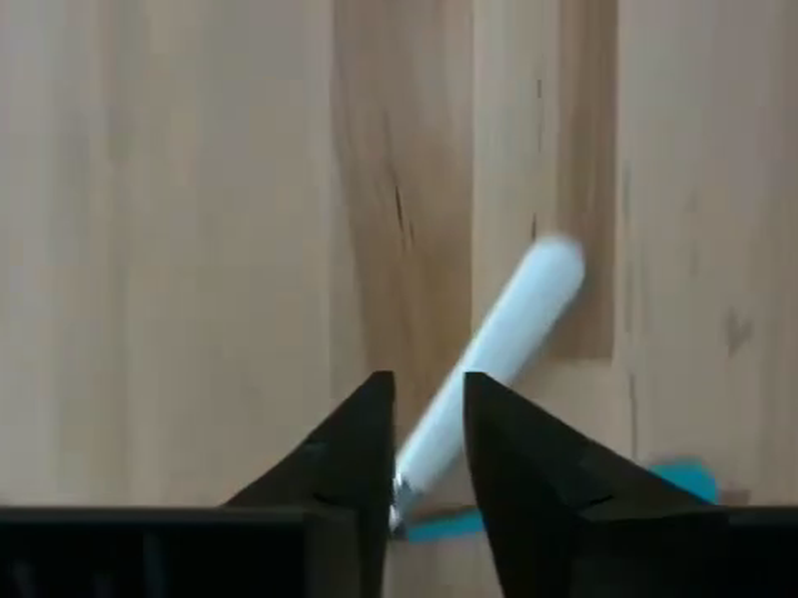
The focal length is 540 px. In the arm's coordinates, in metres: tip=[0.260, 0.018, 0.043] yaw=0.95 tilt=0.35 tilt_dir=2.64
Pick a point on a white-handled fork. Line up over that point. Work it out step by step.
White-handled fork: pixel (507, 334)
Where the gripper would land: (428, 366)
Offset right in the picture ≈ 0.024 m
Offset up in the picture ≈ 0.010 m
Picture right, in the arm's axes = (cos(yaw), sin(yaw)) = (cos(0.95), sin(0.95)) = (0.582, 0.813)
Picture up, in the arm's axes = (-sin(yaw), cos(yaw)) = (-0.813, 0.582)
Move = offset right × picture right + offset up × picture up = 0.024 × (0.582, 0.813) + 0.010 × (-0.813, 0.582) = (0.006, 0.025) m
Goal = tip + move = (0.260, 0.018) + (0.006, 0.025) = (0.266, 0.043) m
Distance to move = √(0.006² + 0.025²) = 0.026 m
Lined up to begin with (within 0.02 m)? 0.026 ≥ 0.02, so no
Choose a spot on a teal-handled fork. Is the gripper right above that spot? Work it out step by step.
Teal-handled fork: pixel (695, 477)
Where the gripper would land: (428, 366)
Offset right in the picture ≈ 0.080 m
Offset up in the picture ≈ -0.033 m
Picture right, in the arm's axes = (cos(yaw), sin(yaw)) = (cos(0.95), sin(0.95)) = (0.582, 0.813)
Picture up, in the arm's axes = (-sin(yaw), cos(yaw)) = (-0.813, 0.582)
Move = offset right × picture right + offset up × picture up = 0.080 × (0.582, 0.813) + (-0.033) × (-0.813, 0.582) = (0.073, 0.046) m
Goal = tip + move = (0.260, 0.018) + (0.073, 0.046) = (0.333, 0.064) m
Distance to move = √(0.073² + 0.046²) = 0.086 m
Lined up (within 0.02 m)? 0.086 ≥ 0.02, so no
